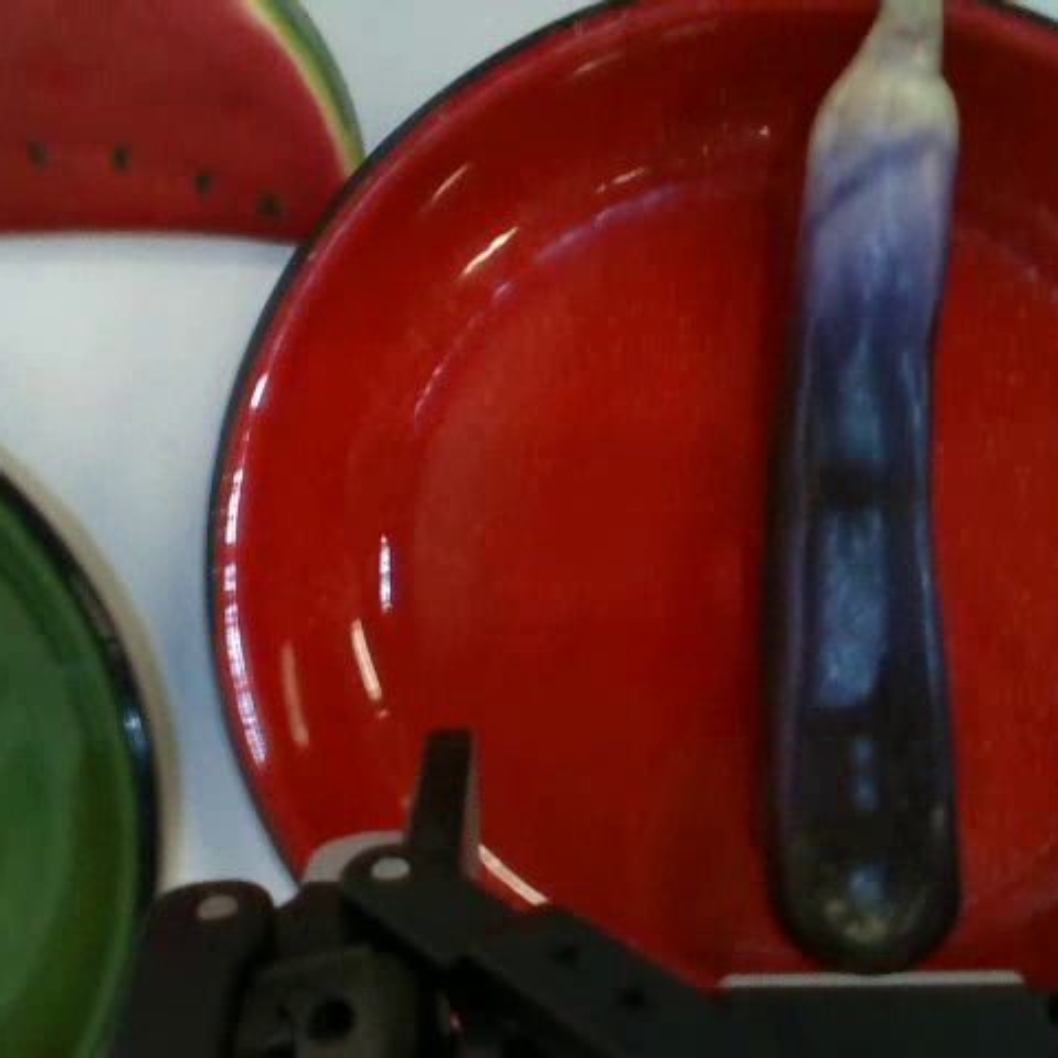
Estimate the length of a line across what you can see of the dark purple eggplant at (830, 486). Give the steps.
Real size ≈ 3.3 cm
Endpoints: (770, 486), (929, 486)
Size in pixels = 929 - 770 = 159 px
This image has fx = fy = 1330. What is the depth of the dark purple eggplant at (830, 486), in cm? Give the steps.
Distance = focal length · real size / size in pixels = 1330 · 3.3 / 159 = 27.6 cm
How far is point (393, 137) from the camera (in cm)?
28.8
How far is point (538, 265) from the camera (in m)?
0.32
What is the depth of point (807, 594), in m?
0.28
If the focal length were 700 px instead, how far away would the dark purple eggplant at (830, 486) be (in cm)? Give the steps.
Distance = focal length · real size / size in pixels = 700 · 3.3 / 159 = 14.5 cm
